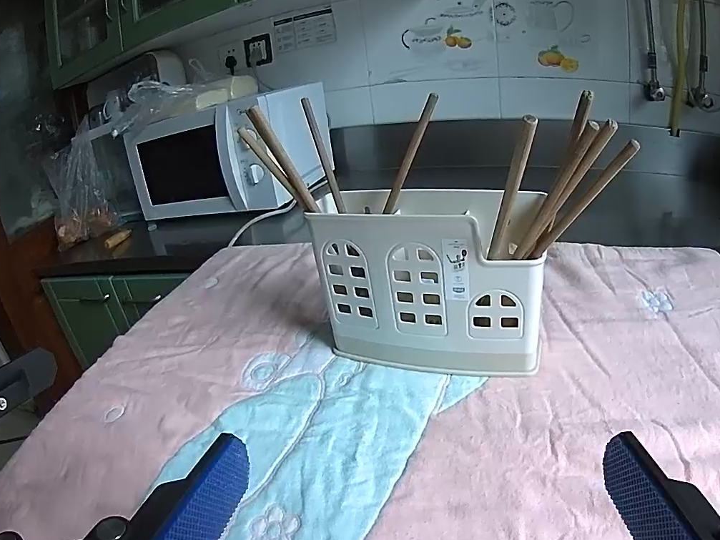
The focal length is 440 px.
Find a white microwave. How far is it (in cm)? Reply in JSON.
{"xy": [191, 164], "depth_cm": 84.2}
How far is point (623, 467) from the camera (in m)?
0.098
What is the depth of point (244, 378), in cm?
39.8
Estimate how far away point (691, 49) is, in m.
0.775
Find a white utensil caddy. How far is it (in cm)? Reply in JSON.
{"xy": [414, 296], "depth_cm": 35.2}
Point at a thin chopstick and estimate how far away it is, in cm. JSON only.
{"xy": [394, 193], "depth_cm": 34.8}
